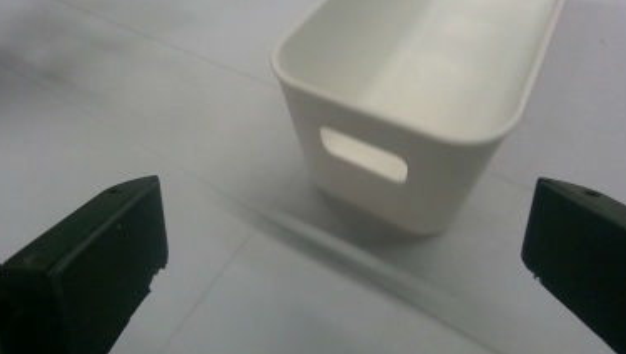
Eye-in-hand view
[request] Can you tell how far the bin near (399, 129) is from the camera? Report lengths in centimetres. Return JSON.
[reply] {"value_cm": 12.6}
[request] Can you tell how far point (94, 334) is from the camera? Report lengths in centimetres. Return JSON.
[reply] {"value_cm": 6.3}
[request] Can you tell how far point (12, 181) is from the camera? Report lengths in centimetres. Return JSON.
[reply] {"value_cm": 25.7}
[request] Can you tell how far point (508, 199) is from the camera? Report lengths in centimetres. Return JSON.
[reply] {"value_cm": 20.9}
[request] Can you tell how far point (314, 25) is from the camera? Report lengths in centimetres. Return JSON.
[reply] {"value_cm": 16.8}
